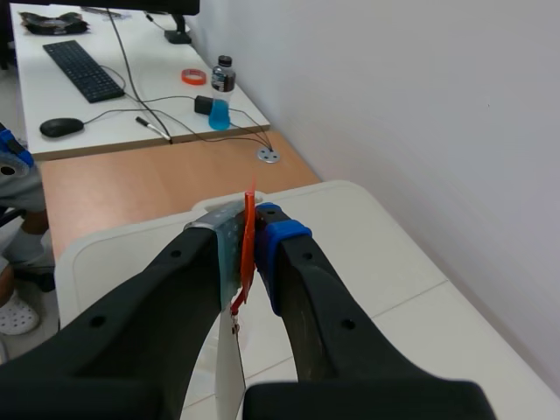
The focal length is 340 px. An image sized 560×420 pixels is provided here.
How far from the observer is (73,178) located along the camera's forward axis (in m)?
0.83

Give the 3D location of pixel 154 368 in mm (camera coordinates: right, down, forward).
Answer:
(-28, 35, 74)

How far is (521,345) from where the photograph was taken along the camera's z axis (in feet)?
2.08

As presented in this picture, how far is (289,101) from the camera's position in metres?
1.08

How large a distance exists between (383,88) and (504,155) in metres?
0.30

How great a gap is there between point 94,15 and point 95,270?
1513 mm

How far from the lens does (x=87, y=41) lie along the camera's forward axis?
4.289 ft

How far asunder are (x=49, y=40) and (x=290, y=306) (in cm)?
159.0

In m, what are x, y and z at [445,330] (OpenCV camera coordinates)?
(0.239, 0.182, 0.505)

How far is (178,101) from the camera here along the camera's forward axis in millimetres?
1153

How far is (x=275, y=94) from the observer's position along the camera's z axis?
3.748 feet

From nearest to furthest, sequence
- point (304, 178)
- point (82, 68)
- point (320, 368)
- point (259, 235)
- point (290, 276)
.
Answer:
point (320, 368)
point (290, 276)
point (259, 235)
point (304, 178)
point (82, 68)

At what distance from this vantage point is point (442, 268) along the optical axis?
0.74 m

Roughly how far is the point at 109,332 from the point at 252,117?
46.14 inches

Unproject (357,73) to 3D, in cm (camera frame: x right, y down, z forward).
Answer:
(17.4, -32.2, 81.9)

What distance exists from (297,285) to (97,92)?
121.5 cm

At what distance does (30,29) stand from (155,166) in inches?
34.77

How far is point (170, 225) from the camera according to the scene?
1.726 feet

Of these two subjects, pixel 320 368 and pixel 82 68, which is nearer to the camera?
pixel 320 368

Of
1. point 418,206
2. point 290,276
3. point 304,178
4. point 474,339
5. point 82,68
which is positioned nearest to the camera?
point 290,276

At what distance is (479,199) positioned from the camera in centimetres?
63.8

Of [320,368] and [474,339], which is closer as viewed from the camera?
[320,368]

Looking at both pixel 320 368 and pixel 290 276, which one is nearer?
pixel 320 368
